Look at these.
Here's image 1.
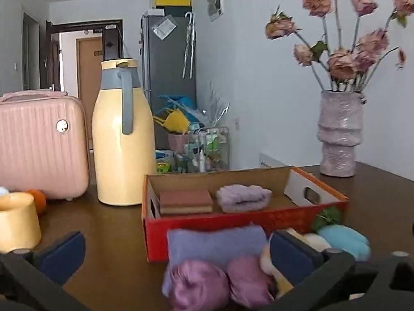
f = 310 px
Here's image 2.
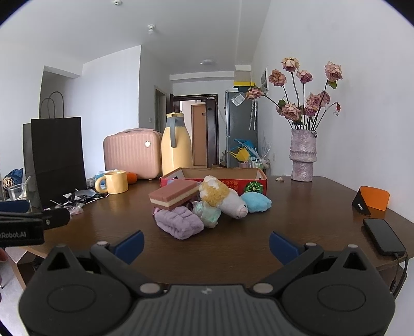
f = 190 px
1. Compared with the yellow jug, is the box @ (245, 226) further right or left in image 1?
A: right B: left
A
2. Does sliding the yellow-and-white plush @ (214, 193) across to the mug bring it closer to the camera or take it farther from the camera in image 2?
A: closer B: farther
B
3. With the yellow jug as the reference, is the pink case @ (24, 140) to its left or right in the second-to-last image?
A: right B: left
B
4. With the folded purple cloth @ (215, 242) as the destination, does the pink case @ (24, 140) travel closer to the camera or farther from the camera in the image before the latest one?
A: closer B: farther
A
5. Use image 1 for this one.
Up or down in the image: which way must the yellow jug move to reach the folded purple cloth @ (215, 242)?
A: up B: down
B
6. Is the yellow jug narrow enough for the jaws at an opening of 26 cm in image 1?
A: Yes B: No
A
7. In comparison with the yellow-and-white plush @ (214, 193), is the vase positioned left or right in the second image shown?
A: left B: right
B
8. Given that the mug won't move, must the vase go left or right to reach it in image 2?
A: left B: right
A
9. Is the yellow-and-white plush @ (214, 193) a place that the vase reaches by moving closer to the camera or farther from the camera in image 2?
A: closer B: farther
A
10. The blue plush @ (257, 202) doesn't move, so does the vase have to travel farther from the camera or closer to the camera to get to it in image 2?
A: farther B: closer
B
